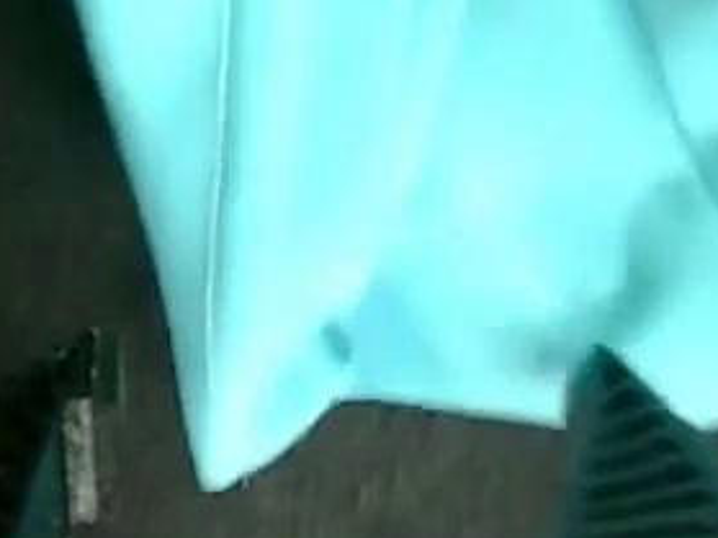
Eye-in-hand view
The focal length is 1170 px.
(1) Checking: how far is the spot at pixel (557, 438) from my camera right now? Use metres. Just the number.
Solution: 0.173
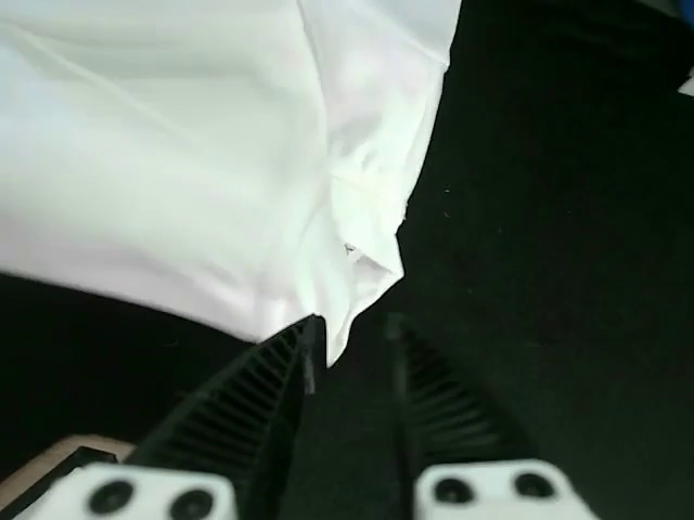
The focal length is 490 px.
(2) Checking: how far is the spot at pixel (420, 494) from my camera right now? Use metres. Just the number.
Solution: 0.073
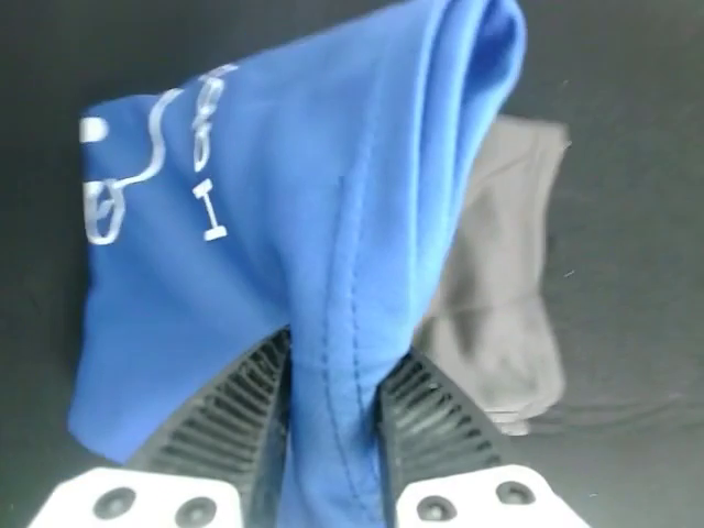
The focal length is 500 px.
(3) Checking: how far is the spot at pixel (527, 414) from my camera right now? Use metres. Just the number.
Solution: 0.236
